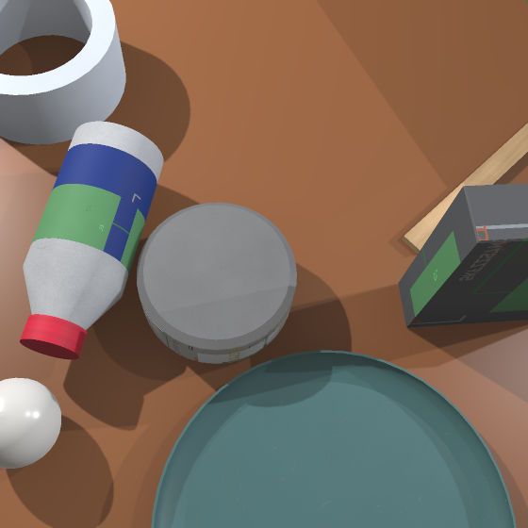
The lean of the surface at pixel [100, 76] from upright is 0 deg.
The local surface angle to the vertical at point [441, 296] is 0 deg.
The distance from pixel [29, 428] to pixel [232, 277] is 121 millimetres.
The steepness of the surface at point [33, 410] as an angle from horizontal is 37 deg.
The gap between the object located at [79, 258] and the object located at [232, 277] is 4 millimetres.
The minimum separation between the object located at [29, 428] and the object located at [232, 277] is 60 millimetres.
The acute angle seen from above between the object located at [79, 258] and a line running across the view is 79 deg.
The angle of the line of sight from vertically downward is 24 deg.
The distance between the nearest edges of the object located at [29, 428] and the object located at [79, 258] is 16 millimetres.
